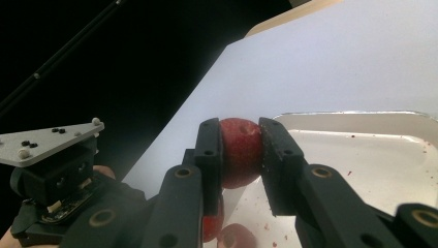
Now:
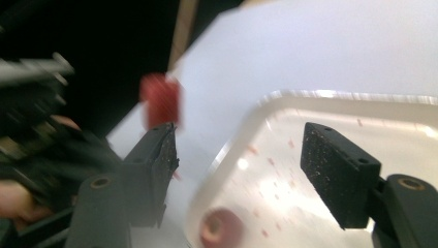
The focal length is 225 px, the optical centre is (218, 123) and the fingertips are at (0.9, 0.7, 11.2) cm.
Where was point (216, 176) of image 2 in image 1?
[230, 196]
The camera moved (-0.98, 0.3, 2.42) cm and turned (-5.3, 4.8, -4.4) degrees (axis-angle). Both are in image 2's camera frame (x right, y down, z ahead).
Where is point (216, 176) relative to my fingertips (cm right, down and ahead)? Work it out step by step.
Match in image 1: (230, 196)
Lens distortion: small
With the camera's turn undone = (230, 196) rotated by (5.3, -4.8, 4.4) degrees = (206, 174)
Shift in x = 206 - 216 = -10 px
Pixels from centre = 206 - 218 = -12 px
Depth = (focal length * move right - pixels from centre * move ahead) / shift = (225 * (-0.98) - (-12) * 2.42) / (-10) = (-220.5 - (-29.04)) / (-10) = -191.46 / (-10) = 19.1 cm
Right of the camera = (x - centre x) * depth / focal length = (216 - 218) * 19.1 / 225 = -0.2 cm
Down from the camera = (y - centre y) * depth / focal length = (176 - 123) * 19.1 / 225 = 4.5 cm
From the fingertips = (right, down, depth) - fingertips = (-0.2, 4.5, 19.1) - (0.9, 0.7, 11.2) = (-1.1, 3.8, 7.9) cm
Is that point where the fingertips would close? no
